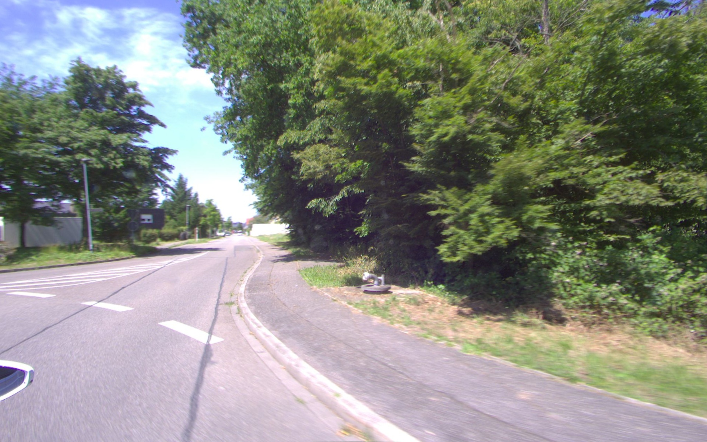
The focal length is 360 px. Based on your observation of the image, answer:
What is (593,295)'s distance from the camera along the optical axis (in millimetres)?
6121

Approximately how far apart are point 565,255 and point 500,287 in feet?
4.35

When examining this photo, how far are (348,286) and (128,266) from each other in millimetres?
11060

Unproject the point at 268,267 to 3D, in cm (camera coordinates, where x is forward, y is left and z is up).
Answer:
(1422, 338, -149)

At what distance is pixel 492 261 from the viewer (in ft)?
28.6

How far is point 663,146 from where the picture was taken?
700 centimetres

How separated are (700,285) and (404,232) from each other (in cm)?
531

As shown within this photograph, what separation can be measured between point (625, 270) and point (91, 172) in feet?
88.5

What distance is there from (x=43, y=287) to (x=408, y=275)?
959 centimetres

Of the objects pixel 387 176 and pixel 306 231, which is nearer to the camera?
pixel 387 176

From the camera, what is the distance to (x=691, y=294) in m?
6.08

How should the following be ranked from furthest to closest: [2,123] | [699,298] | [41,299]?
1. [2,123]
2. [41,299]
3. [699,298]

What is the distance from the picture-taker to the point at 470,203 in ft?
20.4

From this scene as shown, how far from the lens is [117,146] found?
21.6 metres

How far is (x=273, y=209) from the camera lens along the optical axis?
31.7m

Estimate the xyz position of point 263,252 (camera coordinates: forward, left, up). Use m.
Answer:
(21.81, 5.48, -1.46)

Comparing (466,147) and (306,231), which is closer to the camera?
(466,147)

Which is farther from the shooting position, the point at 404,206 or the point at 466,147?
the point at 404,206

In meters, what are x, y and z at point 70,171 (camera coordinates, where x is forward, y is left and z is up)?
(21.60, 16.91, 3.25)

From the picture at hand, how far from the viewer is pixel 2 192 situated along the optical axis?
1991 cm

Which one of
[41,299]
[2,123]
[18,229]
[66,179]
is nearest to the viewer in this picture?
[41,299]

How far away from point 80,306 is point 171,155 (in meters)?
20.1

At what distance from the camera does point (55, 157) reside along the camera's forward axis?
18.9 m
